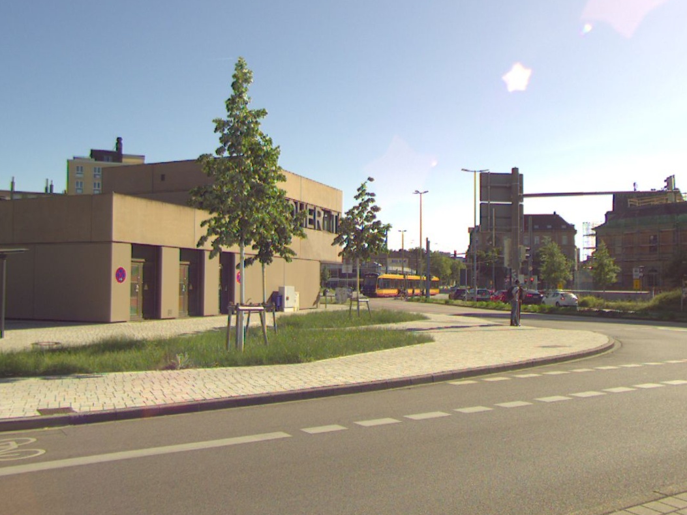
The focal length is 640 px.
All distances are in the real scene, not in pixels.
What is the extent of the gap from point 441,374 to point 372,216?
16.2m

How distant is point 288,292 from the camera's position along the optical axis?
35018 millimetres

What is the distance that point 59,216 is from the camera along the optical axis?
23650mm

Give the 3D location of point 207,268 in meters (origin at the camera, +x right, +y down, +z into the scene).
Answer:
(-6.14, 0.47, 28.59)

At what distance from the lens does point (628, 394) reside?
849cm

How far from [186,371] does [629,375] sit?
22.6 feet

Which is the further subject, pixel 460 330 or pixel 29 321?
pixel 29 321

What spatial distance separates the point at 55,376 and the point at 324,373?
165 inches

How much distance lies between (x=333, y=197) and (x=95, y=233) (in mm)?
21217

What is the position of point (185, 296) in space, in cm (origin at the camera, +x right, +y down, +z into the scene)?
(-689, 164, 2766)

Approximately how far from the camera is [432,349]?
1348 centimetres

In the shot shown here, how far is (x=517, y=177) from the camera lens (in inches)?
1066

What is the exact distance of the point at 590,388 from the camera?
354 inches

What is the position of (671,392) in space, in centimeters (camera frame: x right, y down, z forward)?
(424, 168, 852)

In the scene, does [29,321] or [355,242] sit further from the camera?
[355,242]

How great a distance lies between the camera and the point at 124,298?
77.0ft

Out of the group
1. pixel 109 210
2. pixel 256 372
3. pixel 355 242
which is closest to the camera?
pixel 256 372

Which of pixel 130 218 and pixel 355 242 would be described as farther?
pixel 355 242

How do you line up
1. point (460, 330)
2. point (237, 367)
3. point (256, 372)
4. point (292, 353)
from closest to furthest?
point (256, 372), point (237, 367), point (292, 353), point (460, 330)

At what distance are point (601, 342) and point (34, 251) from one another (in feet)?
65.8

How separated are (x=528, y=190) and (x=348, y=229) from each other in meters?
7.60

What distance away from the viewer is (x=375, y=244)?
86.7 ft

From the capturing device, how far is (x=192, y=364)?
37.0 ft
